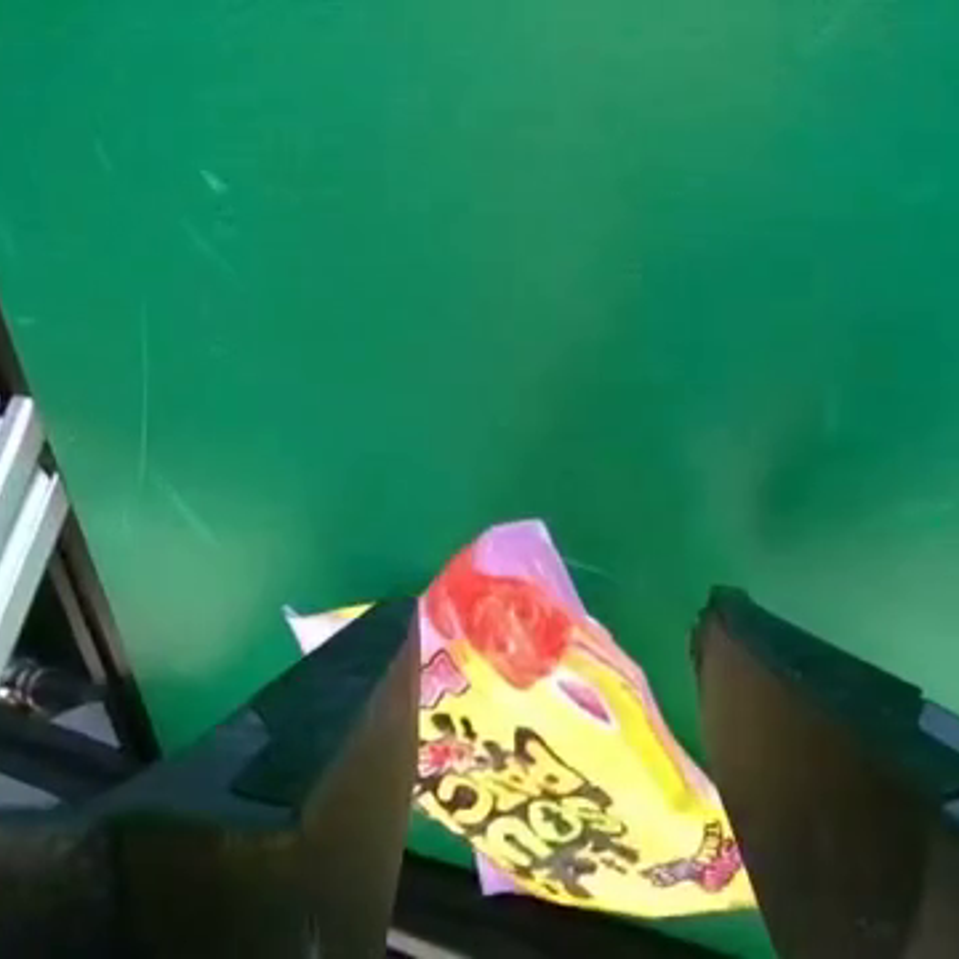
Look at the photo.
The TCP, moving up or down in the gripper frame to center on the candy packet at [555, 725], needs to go 0.022 m down.
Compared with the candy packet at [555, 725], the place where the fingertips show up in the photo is higher.
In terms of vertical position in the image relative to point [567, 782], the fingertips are further up.
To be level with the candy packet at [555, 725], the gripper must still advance 1 centimetre.
